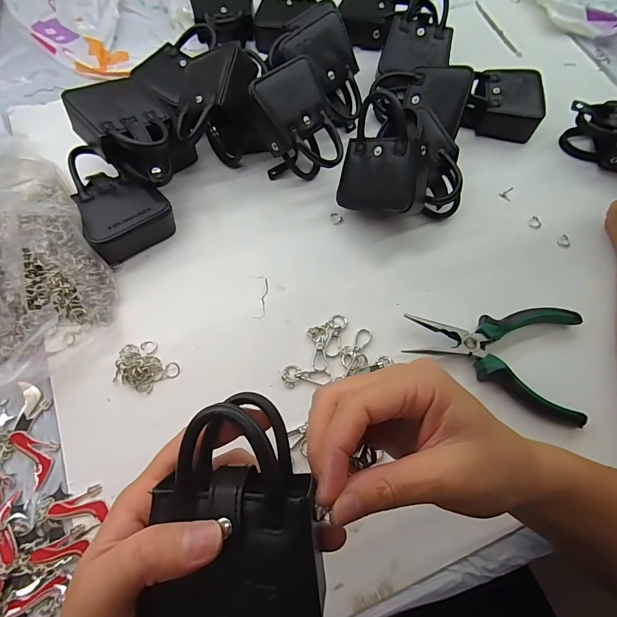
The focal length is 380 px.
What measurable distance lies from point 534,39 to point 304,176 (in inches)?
14.83

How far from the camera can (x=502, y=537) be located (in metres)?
0.280

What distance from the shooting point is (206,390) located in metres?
0.318

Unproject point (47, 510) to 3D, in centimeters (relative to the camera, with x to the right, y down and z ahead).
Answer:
(-19.1, 14.8, 27.9)

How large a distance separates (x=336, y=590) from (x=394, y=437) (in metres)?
0.140

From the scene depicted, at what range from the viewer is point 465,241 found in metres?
0.387

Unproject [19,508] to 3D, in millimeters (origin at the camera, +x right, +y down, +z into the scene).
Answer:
(-211, 146, 279)

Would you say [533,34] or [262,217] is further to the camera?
[533,34]

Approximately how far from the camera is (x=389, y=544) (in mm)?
278

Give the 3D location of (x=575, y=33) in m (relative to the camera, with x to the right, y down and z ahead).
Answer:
(0.346, -0.357, 0.495)

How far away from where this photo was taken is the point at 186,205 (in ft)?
1.263

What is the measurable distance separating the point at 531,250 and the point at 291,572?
360 millimetres

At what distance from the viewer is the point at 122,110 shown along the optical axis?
334 mm

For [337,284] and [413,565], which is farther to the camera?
[337,284]

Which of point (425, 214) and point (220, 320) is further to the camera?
point (425, 214)

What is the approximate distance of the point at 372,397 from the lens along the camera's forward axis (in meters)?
0.174

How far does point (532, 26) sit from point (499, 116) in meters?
0.216

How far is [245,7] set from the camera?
459mm

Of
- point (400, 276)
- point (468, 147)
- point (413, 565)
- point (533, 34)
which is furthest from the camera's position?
point (533, 34)

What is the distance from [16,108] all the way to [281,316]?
38.6 cm

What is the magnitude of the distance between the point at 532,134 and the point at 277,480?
1.492 feet

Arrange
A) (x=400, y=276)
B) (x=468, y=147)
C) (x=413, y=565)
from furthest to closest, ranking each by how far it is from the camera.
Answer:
1. (x=468, y=147)
2. (x=400, y=276)
3. (x=413, y=565)

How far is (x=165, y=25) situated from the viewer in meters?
0.491
